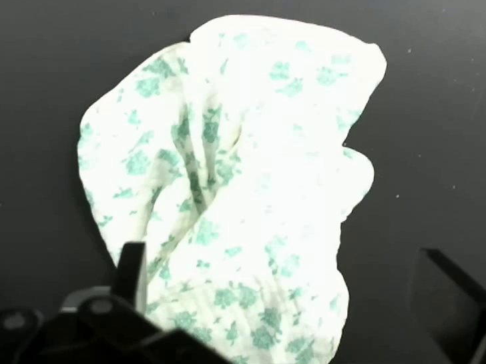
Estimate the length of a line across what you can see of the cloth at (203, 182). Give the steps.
Actual size ≈ 17.0 cm
Edges: (78, 158), (350, 211)
Size in the image = √((350 - 78)² + (211 - 158)²) = 277 px
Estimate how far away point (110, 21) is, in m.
0.261
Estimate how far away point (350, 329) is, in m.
0.348
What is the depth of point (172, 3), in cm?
26.7
